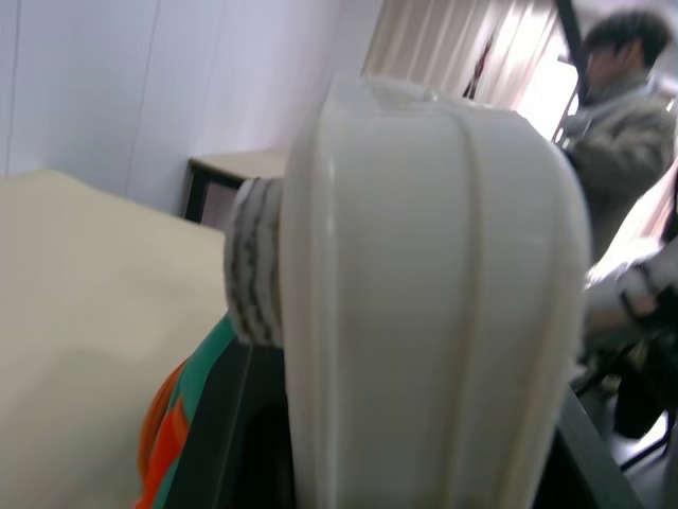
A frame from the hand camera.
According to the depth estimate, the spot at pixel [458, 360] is 6 cm from the camera.
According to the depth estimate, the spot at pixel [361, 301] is 6 cm from the camera.
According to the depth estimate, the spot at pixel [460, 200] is 6 cm from the camera.
